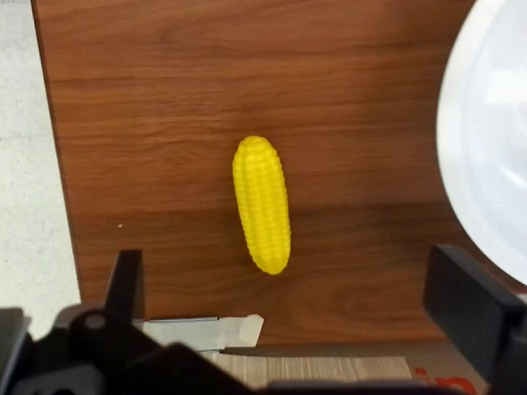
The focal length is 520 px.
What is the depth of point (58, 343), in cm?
11.4
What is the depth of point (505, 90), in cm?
31.0
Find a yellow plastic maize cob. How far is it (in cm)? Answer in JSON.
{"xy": [255, 164], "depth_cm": 29.9}
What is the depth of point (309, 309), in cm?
37.6
